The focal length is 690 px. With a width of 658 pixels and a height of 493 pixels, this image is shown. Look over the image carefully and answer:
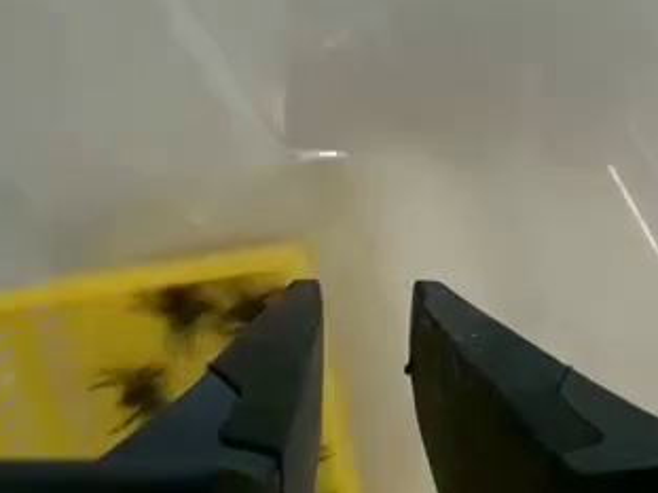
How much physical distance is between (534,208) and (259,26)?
101 mm

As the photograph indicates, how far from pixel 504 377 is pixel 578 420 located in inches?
0.40

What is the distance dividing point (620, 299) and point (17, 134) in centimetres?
20.5

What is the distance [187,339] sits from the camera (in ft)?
0.789

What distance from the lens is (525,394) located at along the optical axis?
0.235 feet

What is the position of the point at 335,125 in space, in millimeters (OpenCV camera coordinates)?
(2, -38, 214)

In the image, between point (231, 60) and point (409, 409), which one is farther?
point (409, 409)

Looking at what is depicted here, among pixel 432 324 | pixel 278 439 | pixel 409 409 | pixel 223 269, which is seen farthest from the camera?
pixel 409 409

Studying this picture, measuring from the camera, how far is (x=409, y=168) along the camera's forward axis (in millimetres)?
215

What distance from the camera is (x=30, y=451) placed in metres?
0.223

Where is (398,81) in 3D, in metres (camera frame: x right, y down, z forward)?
(0.021, -0.050, 0.207)

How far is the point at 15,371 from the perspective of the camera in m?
0.220

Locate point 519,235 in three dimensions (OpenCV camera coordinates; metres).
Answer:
(0.059, -0.004, 0.216)

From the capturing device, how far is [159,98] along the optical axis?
22.0cm

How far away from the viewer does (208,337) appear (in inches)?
9.41

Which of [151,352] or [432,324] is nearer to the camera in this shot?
[432,324]

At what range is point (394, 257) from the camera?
22.4cm

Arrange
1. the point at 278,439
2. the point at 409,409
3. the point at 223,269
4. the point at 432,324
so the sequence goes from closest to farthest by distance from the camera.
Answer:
the point at 278,439 < the point at 432,324 < the point at 223,269 < the point at 409,409

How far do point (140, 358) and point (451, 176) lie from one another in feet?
0.412

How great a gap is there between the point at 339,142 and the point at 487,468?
0.150 m

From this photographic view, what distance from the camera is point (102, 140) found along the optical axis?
227 mm

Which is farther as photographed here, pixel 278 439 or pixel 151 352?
pixel 151 352
